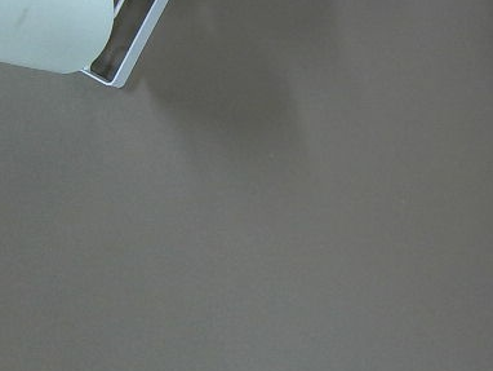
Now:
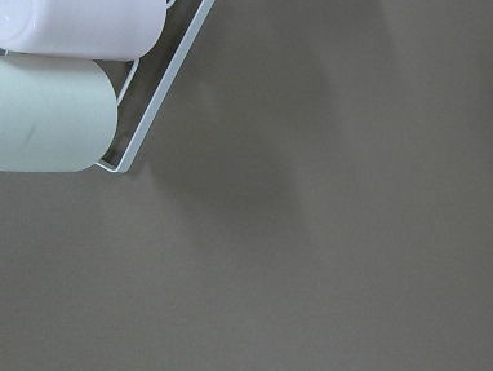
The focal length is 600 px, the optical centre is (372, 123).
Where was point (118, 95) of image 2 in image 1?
[115, 3]
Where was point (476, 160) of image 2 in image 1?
[480, 78]
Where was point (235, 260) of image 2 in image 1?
[232, 177]
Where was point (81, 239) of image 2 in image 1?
[75, 155]
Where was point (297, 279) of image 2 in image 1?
[294, 197]
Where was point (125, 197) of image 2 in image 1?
[121, 112]
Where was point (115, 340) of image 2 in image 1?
[108, 256]
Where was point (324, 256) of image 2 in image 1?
[322, 174]
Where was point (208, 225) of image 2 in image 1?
[205, 142]
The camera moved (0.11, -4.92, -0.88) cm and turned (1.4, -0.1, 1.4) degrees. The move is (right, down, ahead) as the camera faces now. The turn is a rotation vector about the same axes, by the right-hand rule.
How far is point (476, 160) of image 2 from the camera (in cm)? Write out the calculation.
Same point in image 1: (480, 78)
Lens distortion: small
With the camera's turn undone = (480, 78) rotated by (-1.4, 0.1, -1.4) degrees = (480, 90)
Parallax in y = 90 − 160 = -70 px
Pixels from centre = 90 − 123 = -33 px
Depth = (focal length × move down − pixels from centre × move ahead) / parallax = (600 × (-4.92) − (-33) × (-0.88)) / (-70) = (-2952 − 29.04) / (-70) = -2981.04 / (-70) = 42.6 cm
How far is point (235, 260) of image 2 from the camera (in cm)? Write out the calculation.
Same point in image 1: (232, 177)
Lens distortion: small
With the camera's turn undone = (232, 177) rotated by (-1.4, 0.1, -1.4) degrees = (234, 195)
Parallax in y = 195 − 260 = -65 px
Pixels from centre = 195 − 123 = 72 px
Depth = (focal length × move down − pixels from centre × move ahead) / parallax = (600 × (-4.92) − 72 × (-0.88)) / (-65) = (-2952 − (-63.36)) / (-65) = -2888.64 / (-65) = 44.4 cm
